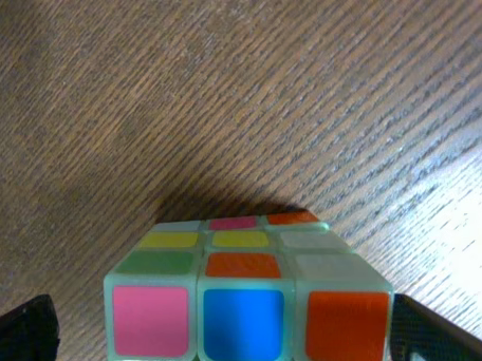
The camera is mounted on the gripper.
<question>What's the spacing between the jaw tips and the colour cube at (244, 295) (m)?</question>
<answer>approx 0.034 m</answer>
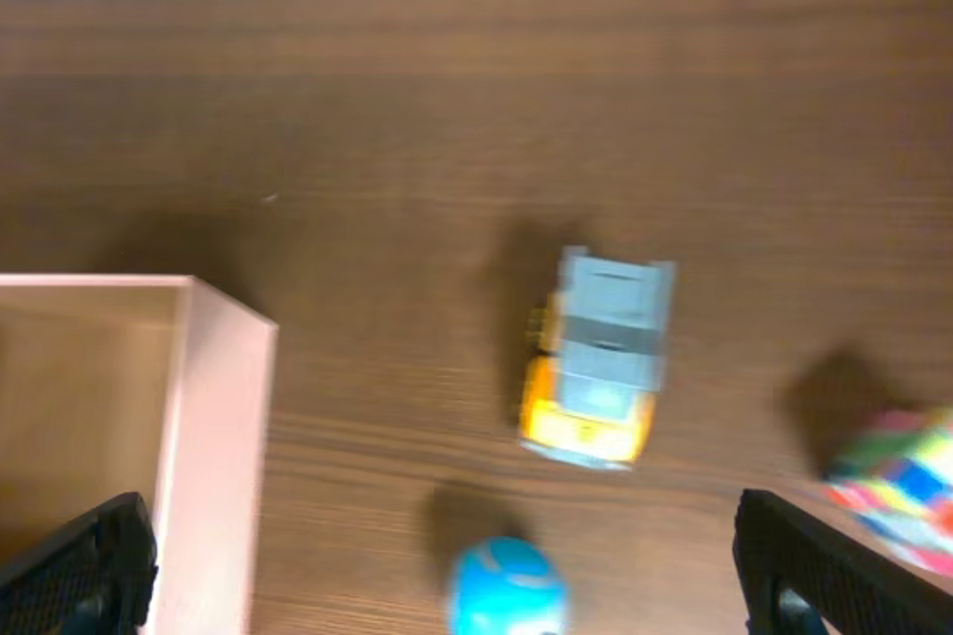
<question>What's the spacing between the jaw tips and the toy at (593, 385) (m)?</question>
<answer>approx 0.193 m</answer>
